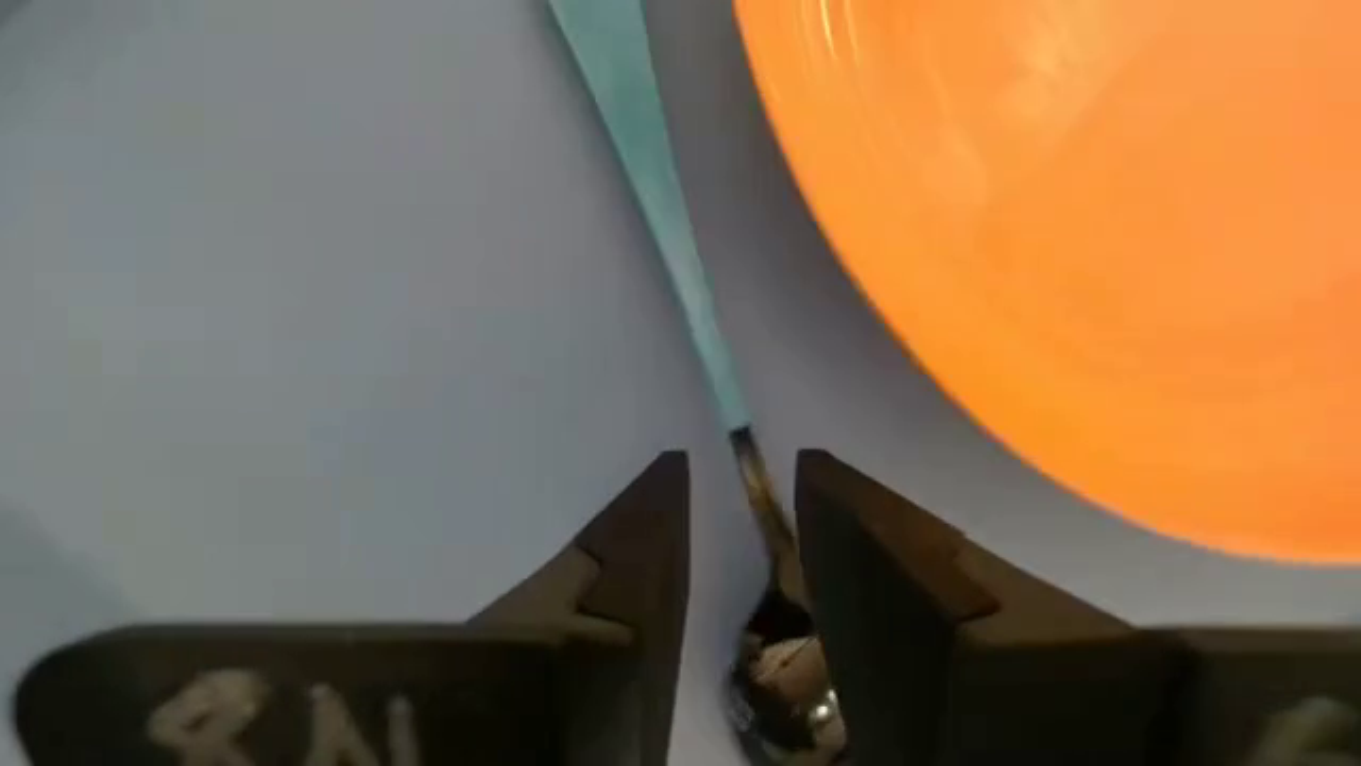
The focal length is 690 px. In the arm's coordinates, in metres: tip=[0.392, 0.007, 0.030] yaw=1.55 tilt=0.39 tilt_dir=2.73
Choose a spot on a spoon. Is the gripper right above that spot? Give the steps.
Spoon: at (781, 698)
Spot straight below the gripper: (701, 467)
Error right in the picture: about 0.017 m
Error up in the picture: about -0.050 m
Picture right, in the arm's axes = (cos(yaw), sin(yaw)) = (cos(1.55), sin(1.55)) = (0.021, 1.000)
Picture up, in the arm's axes = (-sin(yaw), cos(yaw)) = (-1.000, 0.021)
Move = error right * picture right + error up * picture up = 0.017 * (0.021, 1.000) + (-0.050) * (-1.000, 0.021) = (0.050, 0.016) m
New position = tip + move = (0.392, 0.007) + (0.050, 0.016) = (0.442, 0.023) m
Length of the move = sqrt(0.050^2 + 0.016^2) = 0.052 m
Lined up (within 0.02 m)? 0.052 >= 0.02, so no
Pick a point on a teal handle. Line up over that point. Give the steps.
Teal handle: at (598, 50)
Spot straight below the gripper: (701, 467)
Error right in the picture: about -0.022 m
Error up in the picture: about 0.087 m
Picture right, in the arm's axes = (cos(yaw), sin(yaw)) = (cos(1.55), sin(1.55)) = (0.021, 1.000)
Picture up, in the arm's axes = (-sin(yaw), cos(yaw)) = (-1.000, 0.021)
Move = error right * picture right + error up * picture up = -0.022 * (0.021, 1.000) + 0.087 * (-1.000, 0.021) = (-0.087, -0.020) m
New position = tip + move = (0.392, 0.007) + (-0.087, -0.020) = (0.305, -0.013) m
Length of the move = sqrt((-0.087)^2 + (-0.020)^2) = 0.089 m
Lined up to begin with (within 0.02 m)? 0.089 >= 0.02, so no
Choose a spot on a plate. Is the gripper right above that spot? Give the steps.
Plate: at (1074, 160)
Spot straight below the gripper: (701, 467)
Error right in the picture: about 0.077 m
Error up in the picture: about 0.066 m
Picture right, in the arm's axes = (cos(yaw), sin(yaw)) = (cos(1.55), sin(1.55)) = (0.021, 1.000)
Picture up, in the arm's axes = (-sin(yaw), cos(yaw)) = (-1.000, 0.021)
Move = error right * picture right + error up * picture up = 0.077 * (0.021, 1.000) + 0.066 * (-1.000, 0.021) = (-0.064, 0.078) m
New position = tip + move = (0.392, 0.007) + (-0.064, 0.078) = (0.328, 0.085) m
Length of the move = sqrt((-0.064)^2 + 0.078^2) = 0.101 m
Lined up (within 0.02 m)? 0.101 >= 0.02, so no
